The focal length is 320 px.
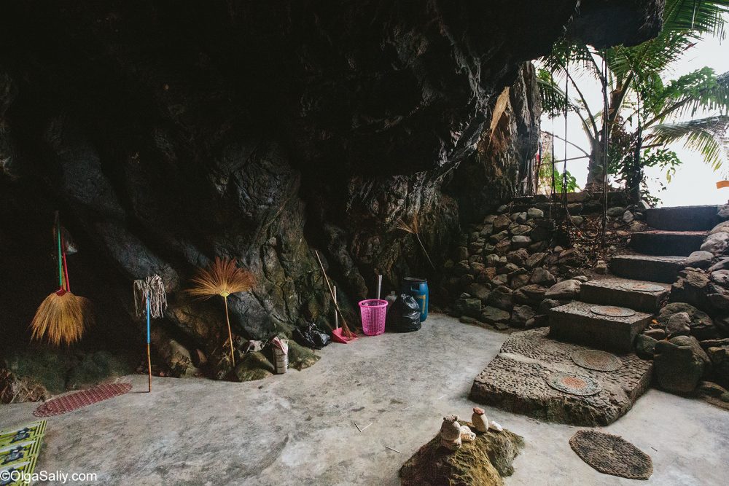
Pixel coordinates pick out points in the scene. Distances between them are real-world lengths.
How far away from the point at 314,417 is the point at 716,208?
20.0ft

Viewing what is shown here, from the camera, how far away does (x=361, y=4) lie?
228cm

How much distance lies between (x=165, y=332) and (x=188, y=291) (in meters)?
0.55

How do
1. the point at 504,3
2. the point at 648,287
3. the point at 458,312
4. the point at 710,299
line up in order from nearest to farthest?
the point at 504,3 → the point at 710,299 → the point at 648,287 → the point at 458,312

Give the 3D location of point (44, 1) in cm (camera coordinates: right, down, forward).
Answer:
(-224, -169, 222)

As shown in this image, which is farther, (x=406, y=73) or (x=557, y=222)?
(x=557, y=222)

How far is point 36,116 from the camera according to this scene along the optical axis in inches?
105

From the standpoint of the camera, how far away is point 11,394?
2.81 m

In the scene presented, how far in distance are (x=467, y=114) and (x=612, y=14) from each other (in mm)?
1547

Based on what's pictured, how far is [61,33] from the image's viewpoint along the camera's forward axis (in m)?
2.39

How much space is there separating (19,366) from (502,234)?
6.57 m

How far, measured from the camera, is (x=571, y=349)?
11.1 feet

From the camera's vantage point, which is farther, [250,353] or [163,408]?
[250,353]

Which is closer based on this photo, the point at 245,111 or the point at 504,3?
the point at 504,3

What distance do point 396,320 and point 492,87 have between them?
3.29 meters

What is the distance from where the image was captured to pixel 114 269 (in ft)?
10.9

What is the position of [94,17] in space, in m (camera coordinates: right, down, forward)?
(-1.90, -1.59, 2.23)

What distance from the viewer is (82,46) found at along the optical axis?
2.37 metres

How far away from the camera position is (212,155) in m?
3.12

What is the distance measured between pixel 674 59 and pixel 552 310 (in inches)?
218

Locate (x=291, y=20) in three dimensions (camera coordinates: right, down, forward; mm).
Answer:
(-546, -1657, 2361)

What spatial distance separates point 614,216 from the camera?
208 inches

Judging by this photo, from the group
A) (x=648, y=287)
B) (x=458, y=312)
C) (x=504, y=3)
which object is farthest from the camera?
(x=458, y=312)
